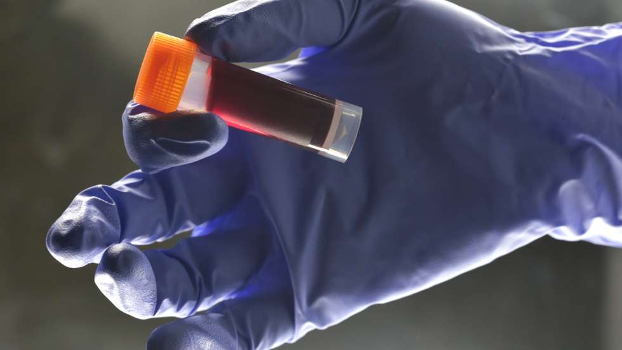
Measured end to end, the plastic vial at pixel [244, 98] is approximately 6 cm.
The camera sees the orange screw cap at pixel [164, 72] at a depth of 21 cm.
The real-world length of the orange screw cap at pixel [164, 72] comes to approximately 2 cm.
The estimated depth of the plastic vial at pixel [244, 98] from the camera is 23 cm.
